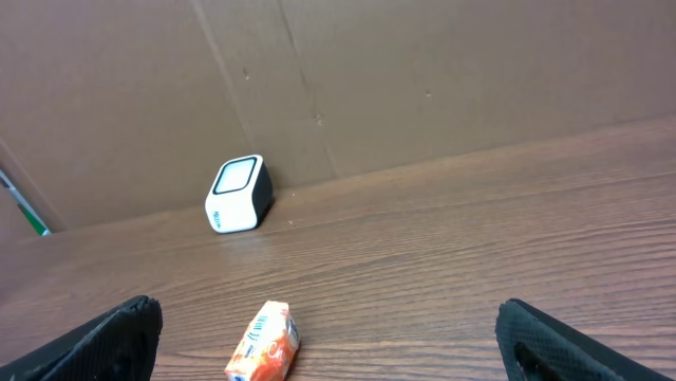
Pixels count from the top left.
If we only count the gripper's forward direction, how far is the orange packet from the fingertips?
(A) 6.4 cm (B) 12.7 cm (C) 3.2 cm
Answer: (B) 12.7 cm
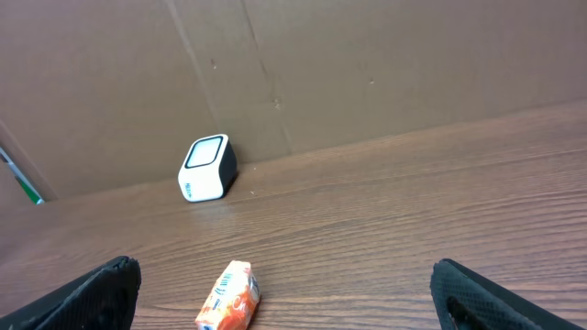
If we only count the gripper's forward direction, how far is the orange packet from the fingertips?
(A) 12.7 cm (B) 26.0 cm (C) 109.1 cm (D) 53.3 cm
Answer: (A) 12.7 cm
